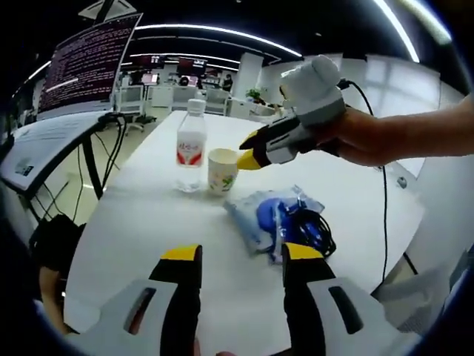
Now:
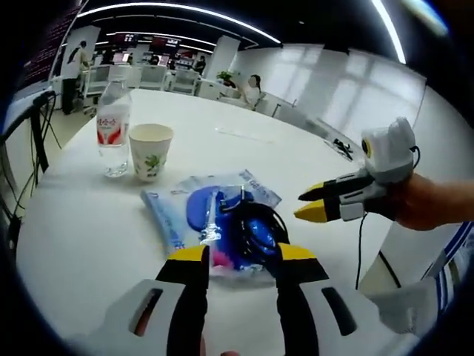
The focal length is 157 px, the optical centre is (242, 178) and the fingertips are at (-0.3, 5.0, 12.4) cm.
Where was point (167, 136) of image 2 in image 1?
[238, 159]
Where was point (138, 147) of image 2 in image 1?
[219, 168]
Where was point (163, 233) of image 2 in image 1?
[245, 235]
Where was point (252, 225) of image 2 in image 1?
[307, 226]
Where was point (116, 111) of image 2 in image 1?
[194, 138]
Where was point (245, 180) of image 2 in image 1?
[296, 193]
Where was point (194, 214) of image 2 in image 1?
[264, 219]
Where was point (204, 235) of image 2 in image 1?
[275, 235]
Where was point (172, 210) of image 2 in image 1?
[248, 217]
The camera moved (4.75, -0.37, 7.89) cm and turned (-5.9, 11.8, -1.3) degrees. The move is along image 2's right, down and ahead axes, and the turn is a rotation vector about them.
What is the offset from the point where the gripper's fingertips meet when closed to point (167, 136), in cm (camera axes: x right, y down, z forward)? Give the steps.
Same point in image 1: (238, 159)
Lens distortion: too large to triangulate
Estimated depth ≈ 22.8 cm
Right of the camera ≈ -12.1 cm
Down from the camera ≈ -6.7 cm
Offset = (right, down, depth) − fingertips = (-12.1, -6.7, 22.8) − (-0.3, 5.0, 12.4) = (-11.8, -11.7, 10.4) cm
Would the fingertips close on that exact spot? no
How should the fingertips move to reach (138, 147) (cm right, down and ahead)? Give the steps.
Same point in image 1: (219, 168)
Lens distortion: too large to triangulate
Estimated depth ≈ 18.0 cm
Right of the camera ≈ -14.3 cm
Down from the camera ≈ -4.2 cm
Offset = (right, down, depth) − fingertips = (-14.3, -4.2, 18.0) − (-0.3, 5.0, 12.4) = (-14.0, -9.2, 5.6) cm
Would the fingertips close on that exact spot? no
